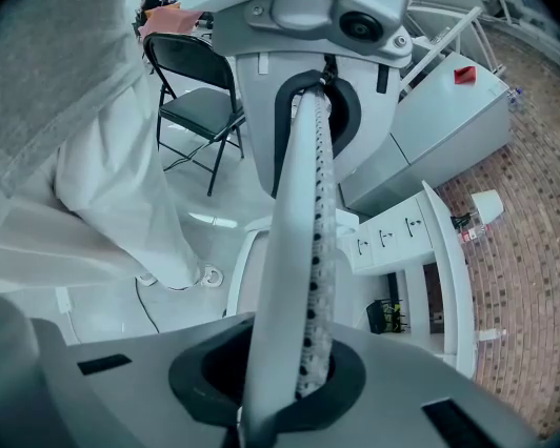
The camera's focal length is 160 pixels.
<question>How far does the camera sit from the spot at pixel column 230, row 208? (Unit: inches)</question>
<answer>38.0 inches</answer>
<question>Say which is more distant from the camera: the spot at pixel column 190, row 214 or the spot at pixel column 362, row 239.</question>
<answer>the spot at pixel column 362, row 239</answer>
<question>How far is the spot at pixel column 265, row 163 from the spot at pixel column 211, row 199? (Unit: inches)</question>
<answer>36.8 inches</answer>
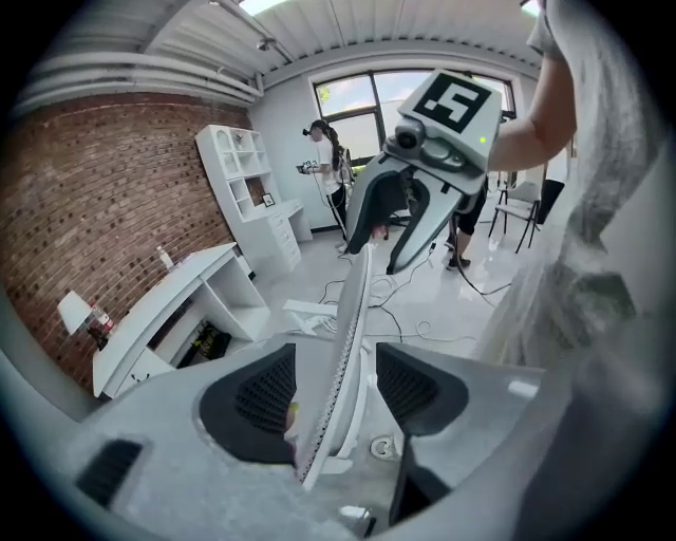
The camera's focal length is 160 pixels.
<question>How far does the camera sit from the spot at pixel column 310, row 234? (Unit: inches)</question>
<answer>106.3 inches</answer>
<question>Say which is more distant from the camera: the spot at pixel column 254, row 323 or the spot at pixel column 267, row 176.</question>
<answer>the spot at pixel column 267, row 176</answer>
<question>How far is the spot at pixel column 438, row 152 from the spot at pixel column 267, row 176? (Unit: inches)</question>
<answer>111.8 inches</answer>
